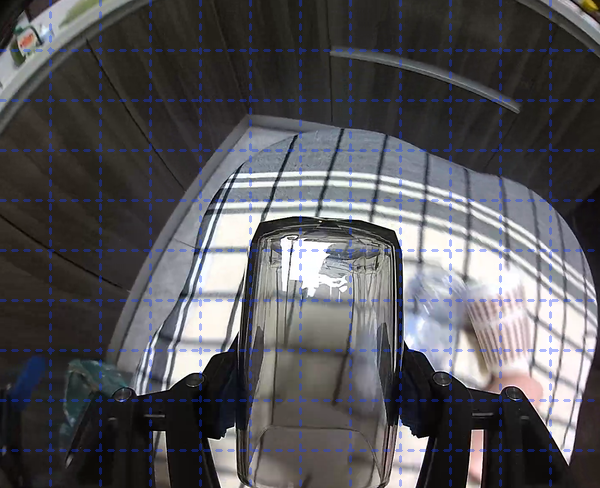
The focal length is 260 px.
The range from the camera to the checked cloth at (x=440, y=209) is 28.2 cm.
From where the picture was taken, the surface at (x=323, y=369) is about 7.6 cm away.
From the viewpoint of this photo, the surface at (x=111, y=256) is 61.6 cm away.
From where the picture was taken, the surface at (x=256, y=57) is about 73.4 cm away.
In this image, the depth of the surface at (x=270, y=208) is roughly 30.9 cm.
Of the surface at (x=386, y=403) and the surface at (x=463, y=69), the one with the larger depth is the surface at (x=463, y=69).
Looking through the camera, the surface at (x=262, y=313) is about 8.4 cm away.
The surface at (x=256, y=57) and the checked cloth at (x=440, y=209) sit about 83.6 cm from each other.
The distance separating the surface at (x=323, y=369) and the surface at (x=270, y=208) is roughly 25.2 cm.
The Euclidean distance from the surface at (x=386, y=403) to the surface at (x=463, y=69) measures 79.5 cm.
